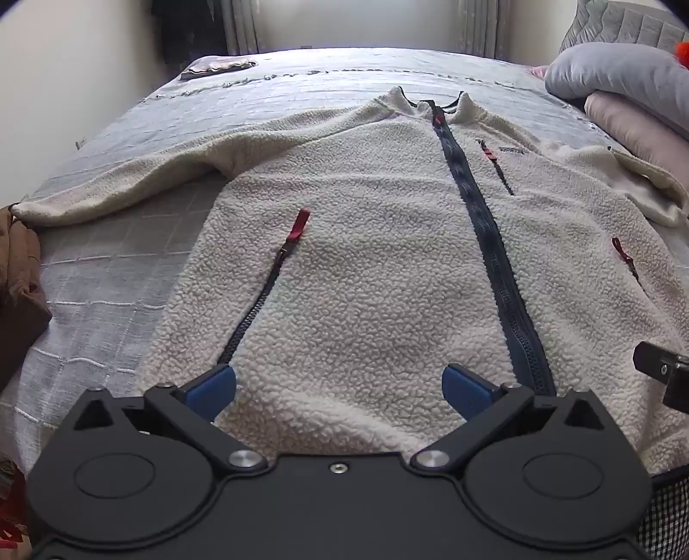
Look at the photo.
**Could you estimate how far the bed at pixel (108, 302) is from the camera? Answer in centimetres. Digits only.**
26.0

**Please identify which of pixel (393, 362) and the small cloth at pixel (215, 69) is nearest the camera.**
pixel (393, 362)

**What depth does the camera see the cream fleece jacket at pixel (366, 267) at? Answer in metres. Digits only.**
0.258

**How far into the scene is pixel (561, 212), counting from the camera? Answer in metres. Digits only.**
0.305

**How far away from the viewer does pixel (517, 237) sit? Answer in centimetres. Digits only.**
27.1

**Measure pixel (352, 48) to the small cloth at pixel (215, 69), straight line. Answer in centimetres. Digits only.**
63.9

